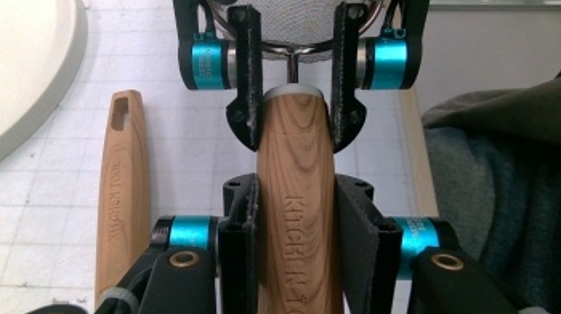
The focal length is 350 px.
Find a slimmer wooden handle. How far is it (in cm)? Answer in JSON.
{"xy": [121, 204], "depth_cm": 15.2}
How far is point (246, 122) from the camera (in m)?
0.092
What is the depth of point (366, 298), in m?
0.070
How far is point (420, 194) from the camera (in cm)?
16.9
